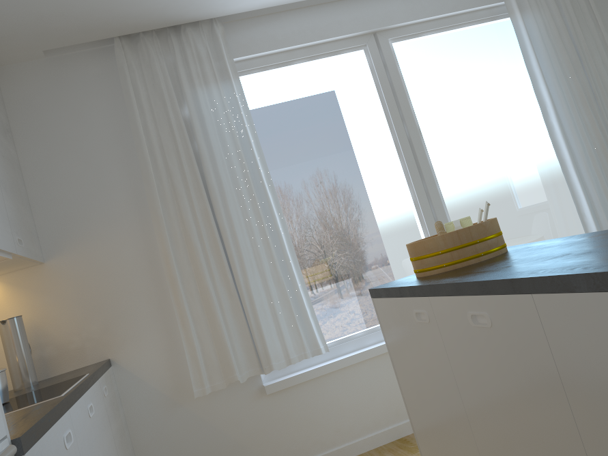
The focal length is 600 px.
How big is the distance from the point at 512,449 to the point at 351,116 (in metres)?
2.54

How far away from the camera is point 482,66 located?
414cm

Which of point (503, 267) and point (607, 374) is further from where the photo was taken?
point (503, 267)

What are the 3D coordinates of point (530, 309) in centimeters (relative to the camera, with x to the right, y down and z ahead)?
(54, 20, 147)

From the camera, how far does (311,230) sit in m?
3.75

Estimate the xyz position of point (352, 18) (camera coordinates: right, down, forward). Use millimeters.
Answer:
(317, -1371, 3882)

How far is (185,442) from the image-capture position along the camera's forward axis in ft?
11.0

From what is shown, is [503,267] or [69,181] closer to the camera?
[503,267]

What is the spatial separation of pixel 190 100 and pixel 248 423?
187 centimetres

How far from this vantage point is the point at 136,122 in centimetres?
343

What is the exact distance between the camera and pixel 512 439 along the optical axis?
1.75 meters

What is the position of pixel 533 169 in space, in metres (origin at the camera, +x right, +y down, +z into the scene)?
(1.57, -0.40, 4.13)

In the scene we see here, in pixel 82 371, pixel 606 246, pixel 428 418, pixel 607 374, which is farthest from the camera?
pixel 82 371

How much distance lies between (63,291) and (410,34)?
2720 millimetres

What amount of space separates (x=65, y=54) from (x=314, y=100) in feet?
4.99

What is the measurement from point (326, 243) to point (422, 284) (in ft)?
5.58

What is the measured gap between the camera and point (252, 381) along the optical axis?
3474 millimetres

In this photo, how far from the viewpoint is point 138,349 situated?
3.36 meters

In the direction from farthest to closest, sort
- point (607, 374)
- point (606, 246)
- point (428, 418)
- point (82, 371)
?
point (82, 371), point (428, 418), point (606, 246), point (607, 374)

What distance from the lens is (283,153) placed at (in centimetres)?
377

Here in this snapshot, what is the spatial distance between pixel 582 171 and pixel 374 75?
5.03ft

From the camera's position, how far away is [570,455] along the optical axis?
1.49 metres

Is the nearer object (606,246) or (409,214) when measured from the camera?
(606,246)
